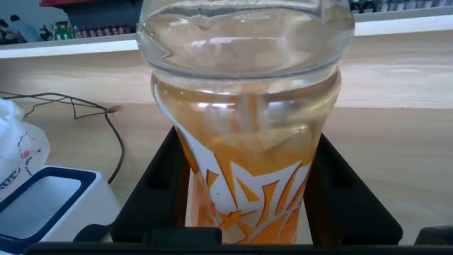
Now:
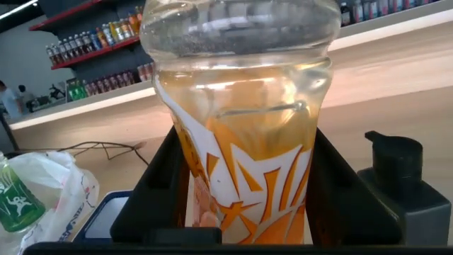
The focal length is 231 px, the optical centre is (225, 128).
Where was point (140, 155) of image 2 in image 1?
[111, 121]
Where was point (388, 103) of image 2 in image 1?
[417, 116]
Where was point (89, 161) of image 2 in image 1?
[51, 116]
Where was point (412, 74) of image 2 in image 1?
out of view
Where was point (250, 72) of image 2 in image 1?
moved
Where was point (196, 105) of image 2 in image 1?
moved
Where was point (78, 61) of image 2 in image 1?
[71, 2]
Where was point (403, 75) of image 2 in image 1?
[444, 86]
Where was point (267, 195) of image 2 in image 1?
moved
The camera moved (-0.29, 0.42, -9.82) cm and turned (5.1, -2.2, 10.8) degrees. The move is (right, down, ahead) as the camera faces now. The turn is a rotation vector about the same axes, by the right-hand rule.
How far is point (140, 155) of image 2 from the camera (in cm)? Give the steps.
Match in image 1: (111, 121)
Lens distortion: small
With the camera's turn undone = (111, 121) rotated by (-5.1, 2.2, -10.8) degrees = (124, 162)
Shift in x = 124 - 140 = -16 px
Pixels from centre = 124 - 225 = -101 px
Depth = (focal length · move right - pixels from centre · move ahead) / shift = (231 · (-0.29) - (-101) · (-9.82)) / (-16) = (-66.99 - 991.82) / (-16) = -1058.81 / (-16) = 66.2 cm
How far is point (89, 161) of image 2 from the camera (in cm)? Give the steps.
Match in image 1: (51, 116)
Lens distortion: small
With the camera's turn undone = (51, 116) rotated by (-5.1, 2.2, -10.8) degrees = (66, 168)
Shift in x = 66 - 89 = -23 px
Pixels from centre = 66 - 225 = -159 px
Depth = (focal length · move right - pixels from centre · move ahead) / shift = (231 · (-0.29) - (-159) · (-9.82)) / (-23) = (-66.99 - 1561.38) / (-23) = -1628.37 / (-23) = 70.8 cm
